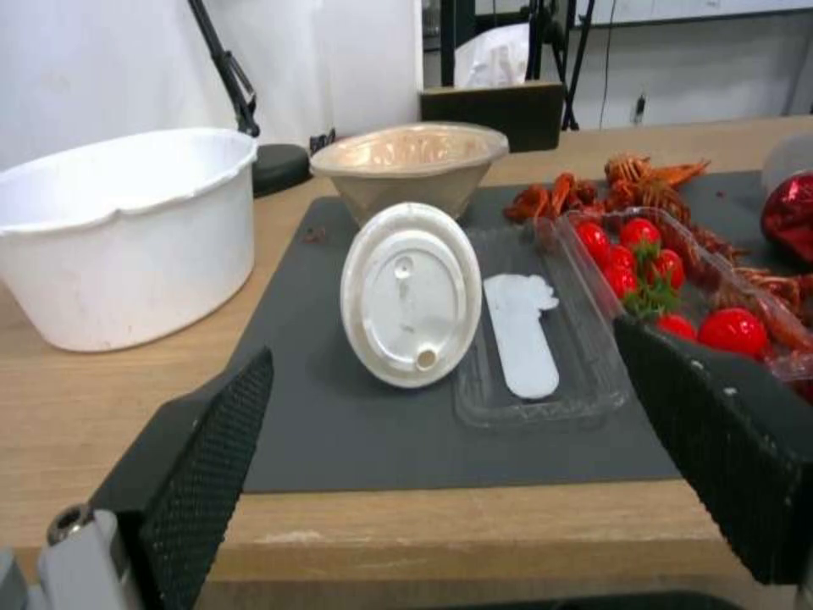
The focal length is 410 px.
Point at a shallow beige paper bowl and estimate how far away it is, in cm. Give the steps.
Pixel: (396, 174)
Endpoints: (331, 178), (489, 167)
Size in pixels = √((489 - 331)² + (178 - 167)²) = 158 px
Actual size ≈ 16.1 cm
Depth = focal length × actual size / size in pixels = 410 × 16.1 / 158 = 41.8 cm
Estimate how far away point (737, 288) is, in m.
0.288
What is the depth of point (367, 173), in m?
0.392
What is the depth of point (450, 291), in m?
0.255
